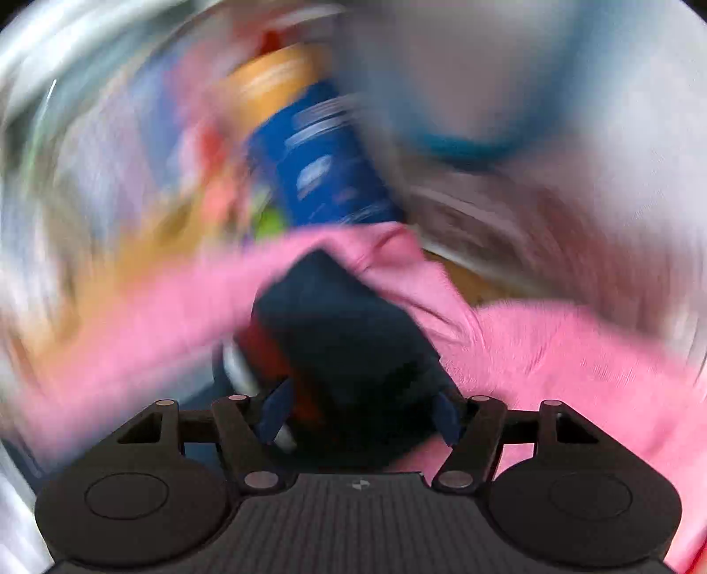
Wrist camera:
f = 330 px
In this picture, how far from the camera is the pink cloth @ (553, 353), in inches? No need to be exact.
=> 5 inches
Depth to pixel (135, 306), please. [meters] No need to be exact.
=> 0.39 meters
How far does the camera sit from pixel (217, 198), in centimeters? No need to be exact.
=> 36 centimeters
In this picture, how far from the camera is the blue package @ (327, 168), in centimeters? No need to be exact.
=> 24 centimeters
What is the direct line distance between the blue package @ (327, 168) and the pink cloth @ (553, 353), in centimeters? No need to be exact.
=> 20 centimeters
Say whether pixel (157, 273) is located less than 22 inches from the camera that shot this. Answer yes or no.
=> yes
